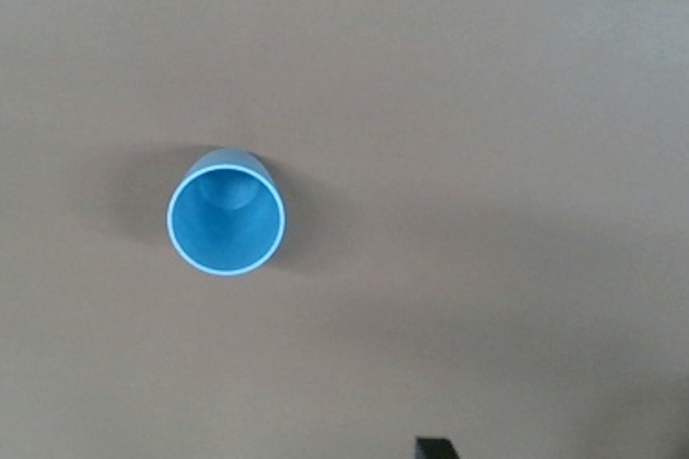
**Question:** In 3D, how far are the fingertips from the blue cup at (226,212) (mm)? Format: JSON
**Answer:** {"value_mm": 412}

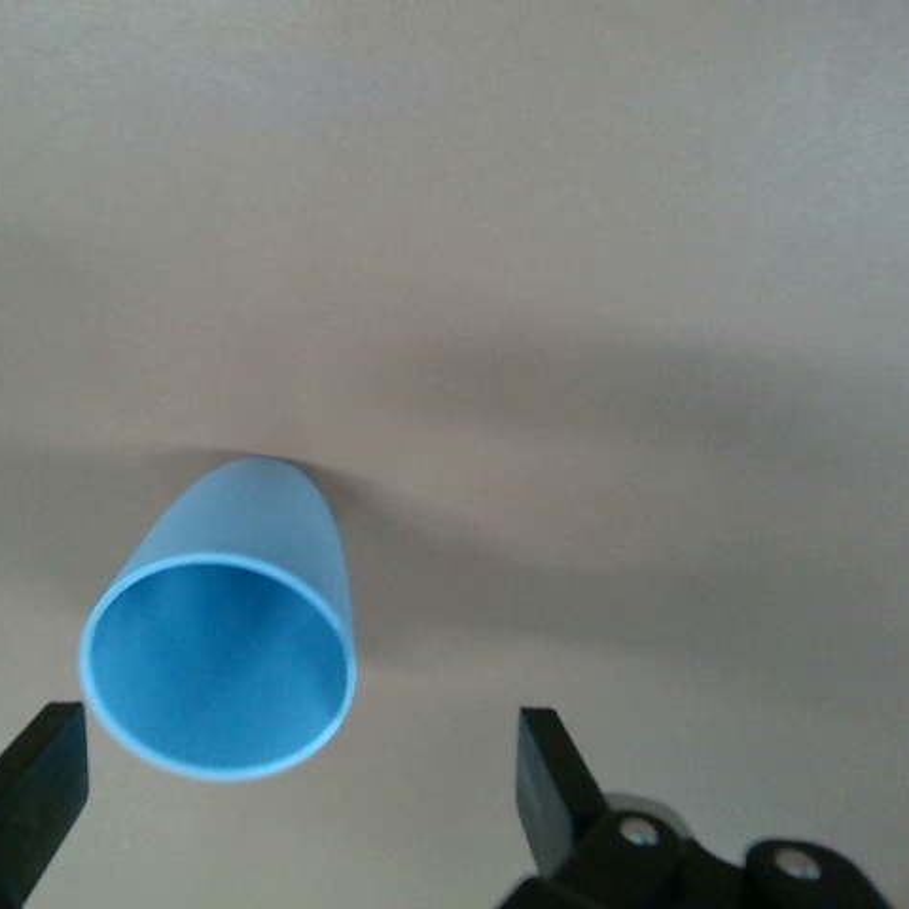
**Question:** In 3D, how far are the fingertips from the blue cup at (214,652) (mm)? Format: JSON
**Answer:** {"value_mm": 111}

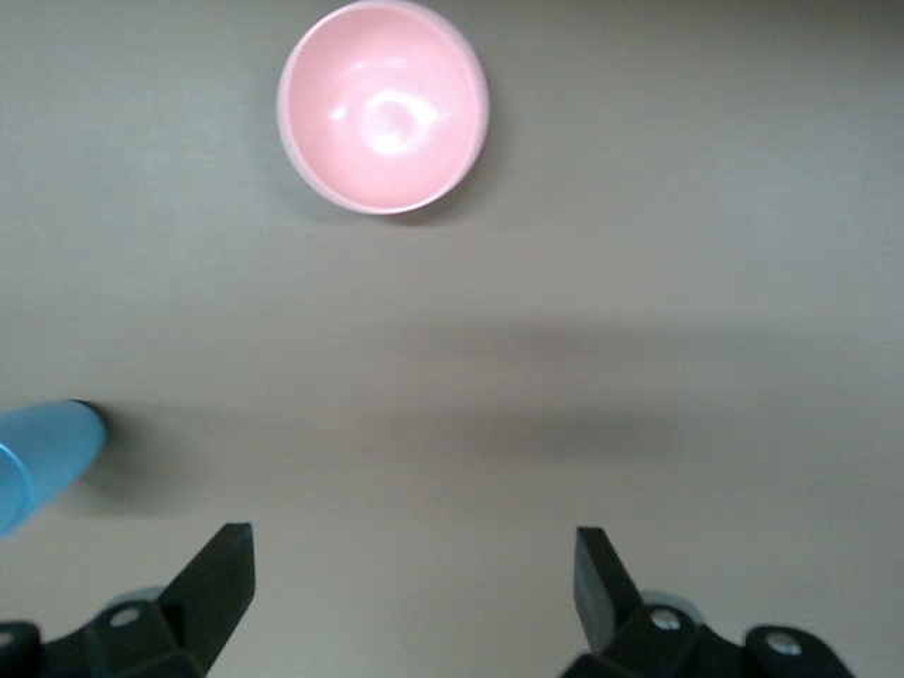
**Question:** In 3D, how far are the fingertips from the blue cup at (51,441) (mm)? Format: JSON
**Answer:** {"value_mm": 361}

